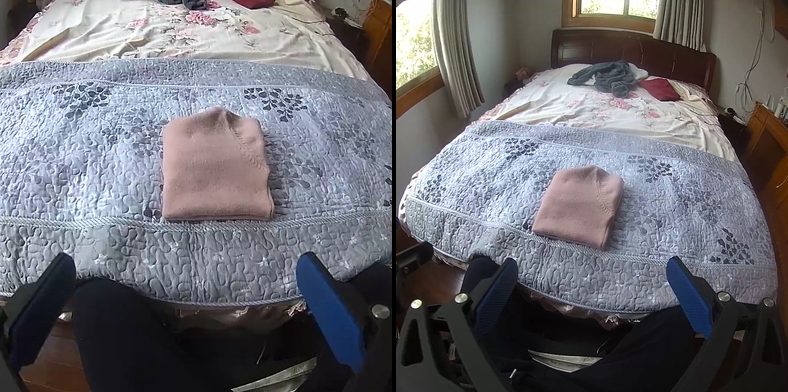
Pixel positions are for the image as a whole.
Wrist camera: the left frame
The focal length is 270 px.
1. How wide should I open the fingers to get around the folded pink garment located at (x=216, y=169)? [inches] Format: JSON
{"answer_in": 8.9}
